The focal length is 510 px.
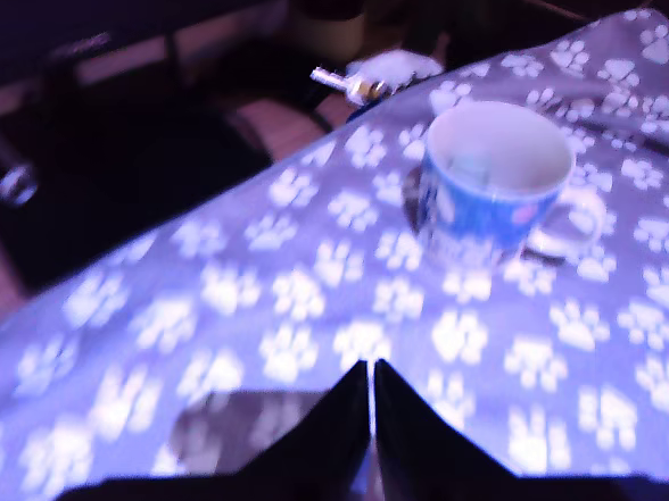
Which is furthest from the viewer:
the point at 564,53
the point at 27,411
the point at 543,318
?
the point at 564,53

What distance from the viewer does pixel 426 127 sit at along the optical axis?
0.40 metres

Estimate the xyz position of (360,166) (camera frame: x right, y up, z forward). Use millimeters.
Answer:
(19, 62, 381)

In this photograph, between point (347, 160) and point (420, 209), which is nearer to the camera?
point (420, 209)

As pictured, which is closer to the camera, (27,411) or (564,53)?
(27,411)

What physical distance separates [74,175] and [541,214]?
305mm

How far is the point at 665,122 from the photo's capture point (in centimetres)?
39.6

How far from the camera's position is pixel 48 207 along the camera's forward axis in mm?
344

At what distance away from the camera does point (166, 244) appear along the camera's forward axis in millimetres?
310

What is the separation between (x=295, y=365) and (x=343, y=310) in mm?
44

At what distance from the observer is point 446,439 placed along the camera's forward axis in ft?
0.28

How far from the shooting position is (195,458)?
0.828 ft

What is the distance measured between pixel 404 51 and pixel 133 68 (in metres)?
0.23

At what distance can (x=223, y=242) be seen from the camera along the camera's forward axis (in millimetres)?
322

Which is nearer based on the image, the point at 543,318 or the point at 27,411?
the point at 27,411

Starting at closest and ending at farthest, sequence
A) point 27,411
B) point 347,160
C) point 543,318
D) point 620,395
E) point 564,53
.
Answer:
point 27,411 < point 620,395 < point 543,318 < point 347,160 < point 564,53

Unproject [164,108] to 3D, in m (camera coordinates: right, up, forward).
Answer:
(-0.133, 0.112, 0.412)

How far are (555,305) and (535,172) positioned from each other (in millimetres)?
83

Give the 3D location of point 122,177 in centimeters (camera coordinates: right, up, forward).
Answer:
(-14.7, 5.0, 36.3)

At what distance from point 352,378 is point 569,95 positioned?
0.38m

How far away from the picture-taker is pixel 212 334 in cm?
28.9

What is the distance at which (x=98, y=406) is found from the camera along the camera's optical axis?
26.0cm

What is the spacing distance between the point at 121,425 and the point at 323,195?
188 millimetres
